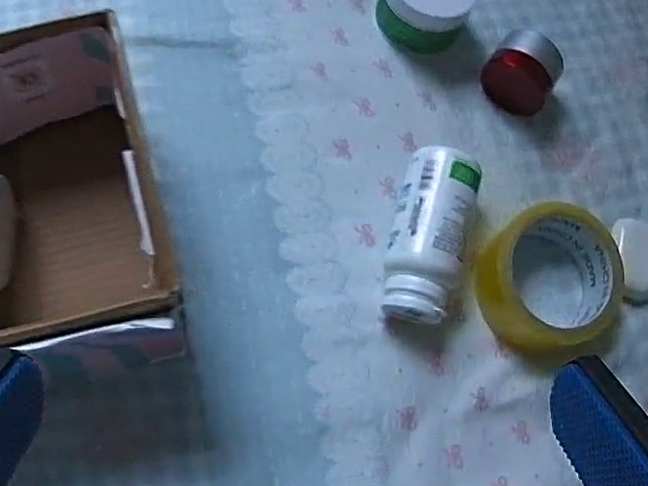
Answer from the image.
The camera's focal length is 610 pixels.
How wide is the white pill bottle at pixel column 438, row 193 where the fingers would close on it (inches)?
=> That'd be about 2 inches.
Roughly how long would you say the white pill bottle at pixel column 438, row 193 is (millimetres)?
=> 120 millimetres end to end.
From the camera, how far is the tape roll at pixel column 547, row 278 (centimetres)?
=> About 43 centimetres from the camera.
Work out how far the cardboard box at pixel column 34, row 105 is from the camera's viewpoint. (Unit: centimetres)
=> Roughly 38 centimetres from the viewpoint.
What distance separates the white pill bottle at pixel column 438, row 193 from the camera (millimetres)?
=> 393 millimetres from the camera.
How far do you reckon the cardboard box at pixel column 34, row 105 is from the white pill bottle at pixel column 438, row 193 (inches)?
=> My estimate is 11 inches.
